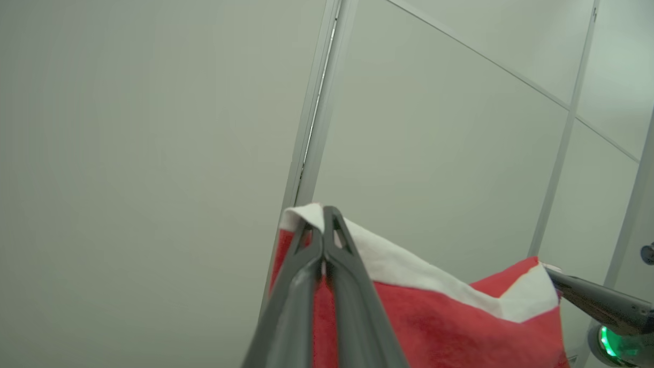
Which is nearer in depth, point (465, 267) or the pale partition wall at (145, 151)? The closer one is the pale partition wall at (145, 151).
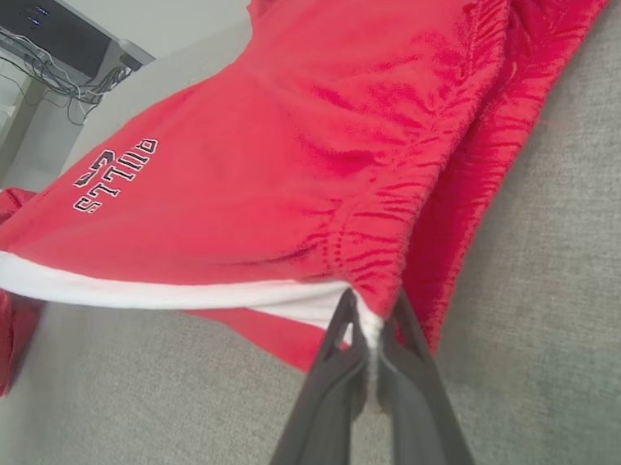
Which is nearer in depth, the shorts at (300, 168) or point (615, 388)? The closer one is point (615, 388).
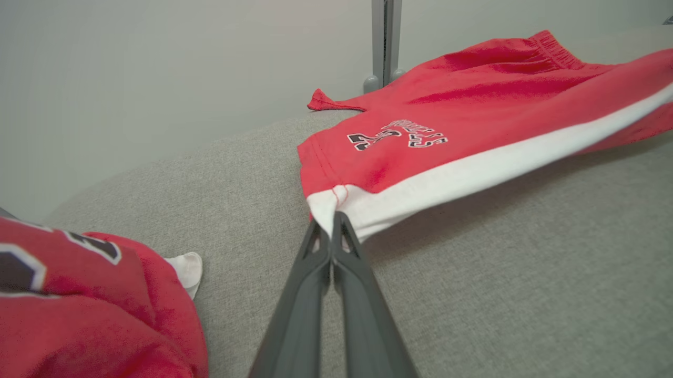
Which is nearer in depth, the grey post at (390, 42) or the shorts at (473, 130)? The closer one is the shorts.
